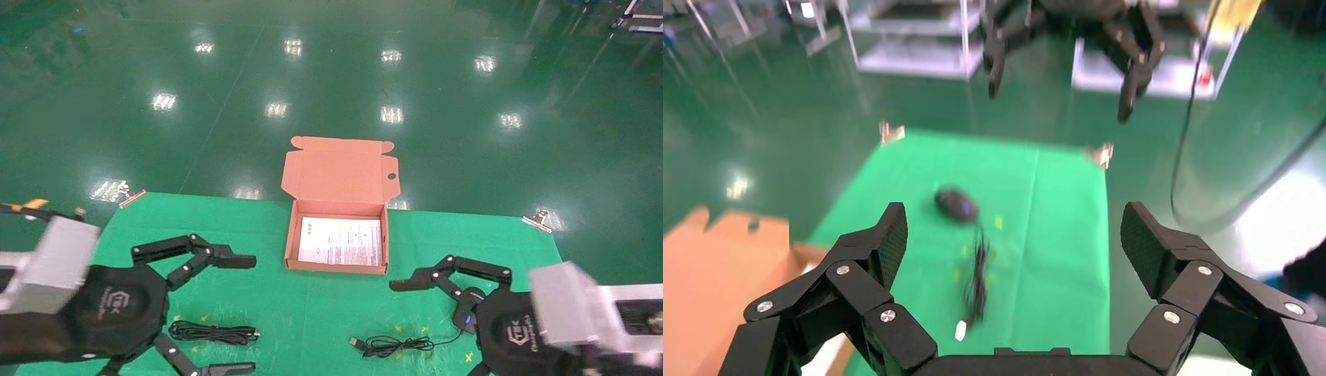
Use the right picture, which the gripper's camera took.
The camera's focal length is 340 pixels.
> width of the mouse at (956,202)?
5.6 cm
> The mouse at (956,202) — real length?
9.6 cm
